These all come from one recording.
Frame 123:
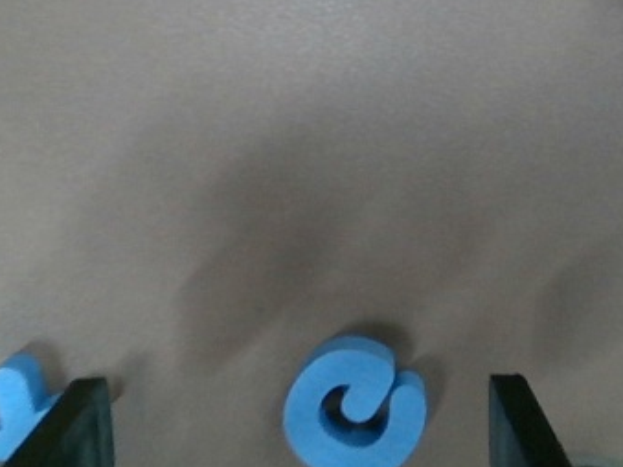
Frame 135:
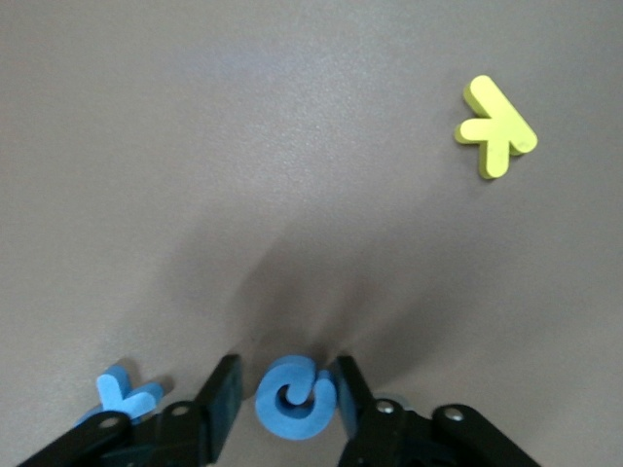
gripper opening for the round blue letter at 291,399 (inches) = 1.2
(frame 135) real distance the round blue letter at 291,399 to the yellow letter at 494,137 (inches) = 4.9
